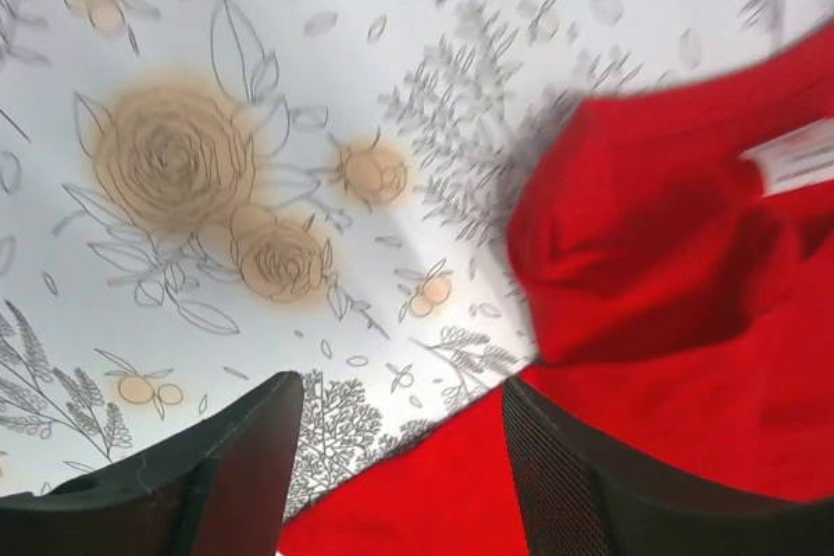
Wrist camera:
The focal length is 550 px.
Input: Is the little white label found to the left or right of the red cloth @ (692, 296) in this wrist-cam image?
Output: Right.
Input: To get the little white label onto the red cloth @ (692, 296), is the required image direction down or up?
Output: Down.
